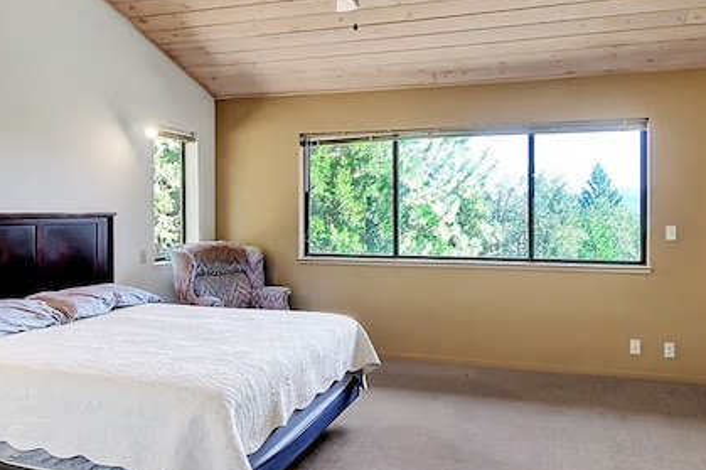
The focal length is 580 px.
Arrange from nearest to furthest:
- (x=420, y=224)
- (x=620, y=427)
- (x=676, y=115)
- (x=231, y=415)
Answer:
1. (x=231, y=415)
2. (x=620, y=427)
3. (x=676, y=115)
4. (x=420, y=224)

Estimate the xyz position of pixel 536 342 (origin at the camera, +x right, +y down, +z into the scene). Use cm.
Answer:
(152, 89, 469)

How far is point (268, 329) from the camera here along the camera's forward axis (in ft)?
10.7

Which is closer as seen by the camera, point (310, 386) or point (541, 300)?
point (310, 386)

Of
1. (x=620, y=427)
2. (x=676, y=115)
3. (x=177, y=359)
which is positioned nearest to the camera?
(x=177, y=359)

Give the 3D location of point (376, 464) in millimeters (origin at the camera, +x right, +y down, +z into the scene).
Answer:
(128, 1197, 3019)

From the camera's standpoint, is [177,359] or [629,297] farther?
[629,297]

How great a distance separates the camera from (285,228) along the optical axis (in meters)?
5.60

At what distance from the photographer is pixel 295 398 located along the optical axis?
8.97ft

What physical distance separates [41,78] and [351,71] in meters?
2.26

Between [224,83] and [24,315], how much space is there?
292cm

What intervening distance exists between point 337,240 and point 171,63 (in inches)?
82.8

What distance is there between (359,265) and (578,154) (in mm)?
2122

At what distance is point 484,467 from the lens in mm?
2935

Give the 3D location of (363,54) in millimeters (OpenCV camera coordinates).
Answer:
(91, -1429, 4670)

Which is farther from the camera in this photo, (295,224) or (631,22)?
(295,224)

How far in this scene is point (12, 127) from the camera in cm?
384

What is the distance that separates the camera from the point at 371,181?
17.6 feet

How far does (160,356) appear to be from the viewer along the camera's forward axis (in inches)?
106

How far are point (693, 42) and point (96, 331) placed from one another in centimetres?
425

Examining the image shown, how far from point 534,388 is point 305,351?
212 cm

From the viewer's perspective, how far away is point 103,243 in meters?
4.47

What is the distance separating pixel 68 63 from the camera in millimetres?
4225
